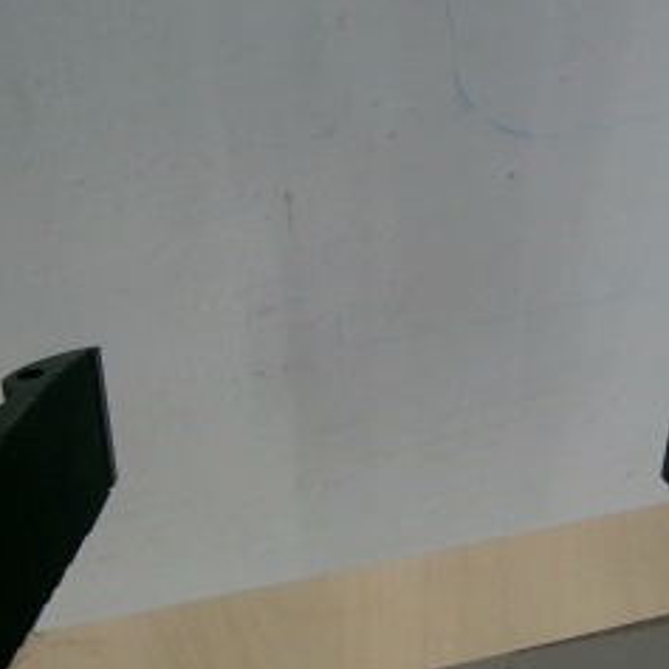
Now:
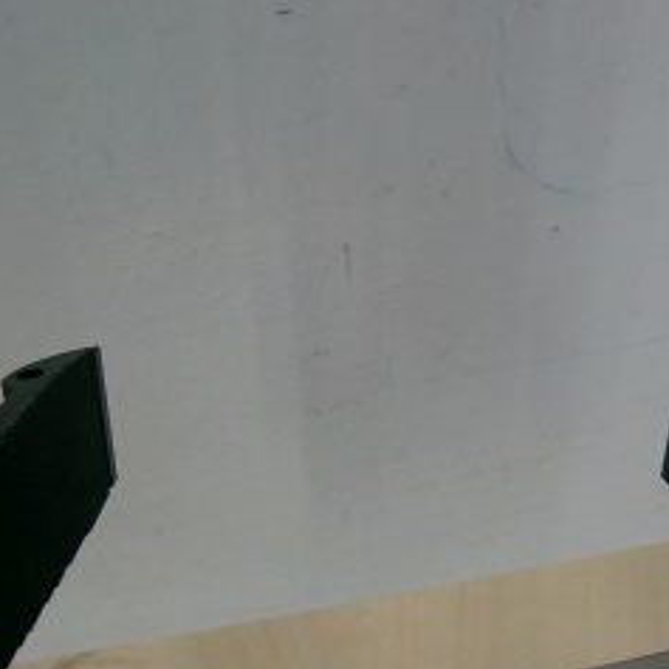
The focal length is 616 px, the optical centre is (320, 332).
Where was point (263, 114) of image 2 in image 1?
[191, 48]
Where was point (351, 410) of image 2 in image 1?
[300, 373]
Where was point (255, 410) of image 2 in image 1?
[198, 373]
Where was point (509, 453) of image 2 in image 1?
[470, 417]
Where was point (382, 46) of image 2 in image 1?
out of view
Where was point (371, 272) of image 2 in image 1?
[315, 223]
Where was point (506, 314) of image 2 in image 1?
[462, 268]
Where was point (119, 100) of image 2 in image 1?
[32, 32]
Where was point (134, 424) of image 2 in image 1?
hidden
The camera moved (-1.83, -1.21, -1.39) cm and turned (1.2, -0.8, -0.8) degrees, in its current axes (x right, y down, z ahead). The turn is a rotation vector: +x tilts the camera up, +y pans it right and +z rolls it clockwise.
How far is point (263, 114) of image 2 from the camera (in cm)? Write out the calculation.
Match in image 1: (191, 48)
Lens distortion: small
With the camera's turn undone = (191, 48) rotated by (-1.2, 0.8, 0.8) degrees = (205, 63)
Parallax in x = 205 - 263 = -58 px
Pixels from centre = 205 - 320 = -115 px
Depth = (focal length * move right - pixels from centre * move ahead) / parallax = (616 * (-1.83) - (-115) * (-1.39)) / (-58) = (-1127.28 - 159.85) / (-58) = -1287.13 / (-58) = 22.2 cm
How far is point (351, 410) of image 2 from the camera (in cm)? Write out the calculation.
Match in image 1: (300, 373)
Lens distortion: small
With the camera's turn undone = (300, 373) rotated by (-1.2, 0.8, 0.8) degrees = (308, 386)
Parallax in x = 308 - 351 = -43 px
Pixels from centre = 308 - 320 = -12 px
Depth = (focal length * move right - pixels from centre * move ahead) / parallax = (616 * (-1.83) - (-12) * (-1.39)) / (-43) = (-1127.28 - 16.68) / (-43) = -1143.96 / (-43) = 26.6 cm
